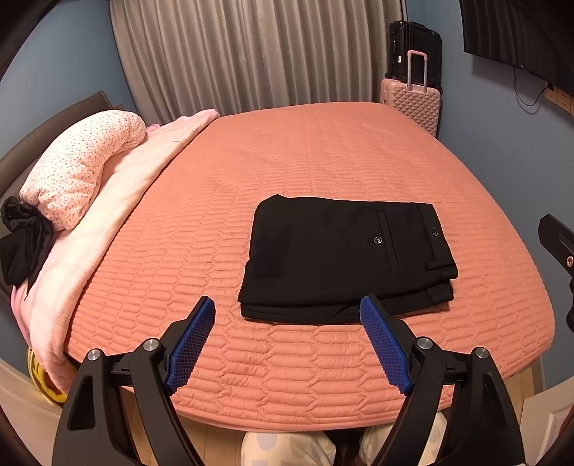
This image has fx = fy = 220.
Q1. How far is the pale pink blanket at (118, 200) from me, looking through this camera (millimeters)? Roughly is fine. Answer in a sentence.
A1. The pale pink blanket at (118, 200) sits 594 mm from the camera.

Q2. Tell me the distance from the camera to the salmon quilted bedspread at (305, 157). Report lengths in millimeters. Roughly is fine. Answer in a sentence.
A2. Along the camera's viewing axis, the salmon quilted bedspread at (305, 157) is 658 mm out.

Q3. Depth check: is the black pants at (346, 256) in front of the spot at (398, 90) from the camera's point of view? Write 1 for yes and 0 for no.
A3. 1

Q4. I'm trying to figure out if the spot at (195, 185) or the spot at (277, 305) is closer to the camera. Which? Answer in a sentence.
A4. Between the spot at (195, 185) and the spot at (277, 305), the one closer to the camera is the spot at (277, 305).

